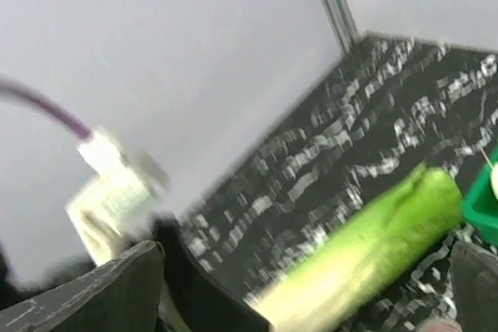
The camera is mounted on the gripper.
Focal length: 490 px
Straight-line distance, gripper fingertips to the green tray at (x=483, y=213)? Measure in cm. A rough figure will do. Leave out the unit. 42
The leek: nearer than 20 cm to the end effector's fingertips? no
